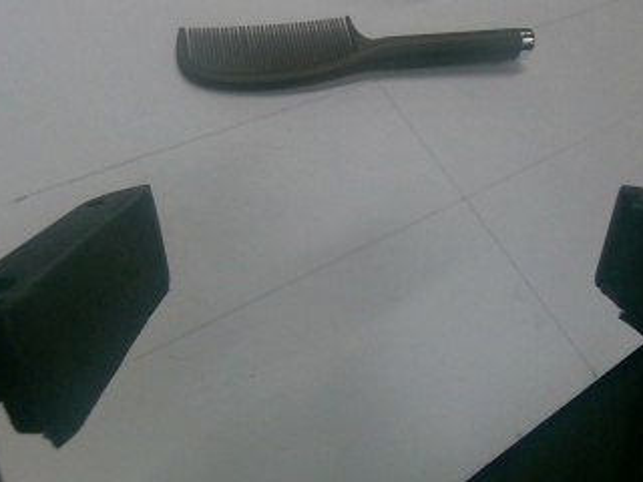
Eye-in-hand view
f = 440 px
How far into the scene is the point at (179,53), counting from the camera? (in centimetres) Number only.
24.9

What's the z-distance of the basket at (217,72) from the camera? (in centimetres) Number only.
Not in the image

What's the as-the-crow-flies distance from the comb at (330,53) to the point at (404,258)? (in centimetres) Number only.
13.5

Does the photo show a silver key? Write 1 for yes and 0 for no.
0

